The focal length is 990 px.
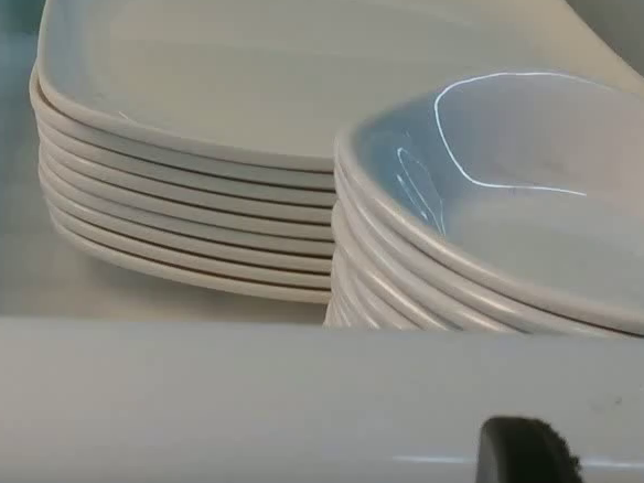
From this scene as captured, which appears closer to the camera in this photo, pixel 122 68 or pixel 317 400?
pixel 317 400

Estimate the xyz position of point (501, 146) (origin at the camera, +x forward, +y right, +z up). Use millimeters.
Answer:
(305, 54, 29)

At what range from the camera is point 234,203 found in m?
0.34

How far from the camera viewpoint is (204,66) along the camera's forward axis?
427 millimetres

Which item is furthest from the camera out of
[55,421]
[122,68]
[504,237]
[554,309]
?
[122,68]

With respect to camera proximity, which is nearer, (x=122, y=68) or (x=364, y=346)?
(x=364, y=346)

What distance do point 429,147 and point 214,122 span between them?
0.12m

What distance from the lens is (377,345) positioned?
14.6 centimetres

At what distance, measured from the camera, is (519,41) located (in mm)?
448

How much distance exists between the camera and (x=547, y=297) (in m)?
0.21

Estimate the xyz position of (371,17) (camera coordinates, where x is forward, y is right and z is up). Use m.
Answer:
(0.485, 0.024, 0.109)

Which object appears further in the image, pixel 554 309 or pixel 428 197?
pixel 428 197

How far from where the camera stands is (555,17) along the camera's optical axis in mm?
456

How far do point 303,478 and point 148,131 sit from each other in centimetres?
21.2

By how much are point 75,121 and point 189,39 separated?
12.9 cm

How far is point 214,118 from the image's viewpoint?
38.6cm

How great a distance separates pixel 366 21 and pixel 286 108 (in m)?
0.10

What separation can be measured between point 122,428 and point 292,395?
2.3 cm

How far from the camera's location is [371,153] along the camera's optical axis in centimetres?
27.4

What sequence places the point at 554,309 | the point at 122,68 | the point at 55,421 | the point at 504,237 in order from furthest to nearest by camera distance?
the point at 122,68, the point at 504,237, the point at 554,309, the point at 55,421

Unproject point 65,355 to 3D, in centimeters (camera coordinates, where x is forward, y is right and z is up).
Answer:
(13.9, -3.6, -1.6)

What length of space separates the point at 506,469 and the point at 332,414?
36mm

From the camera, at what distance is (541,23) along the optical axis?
1.498 ft
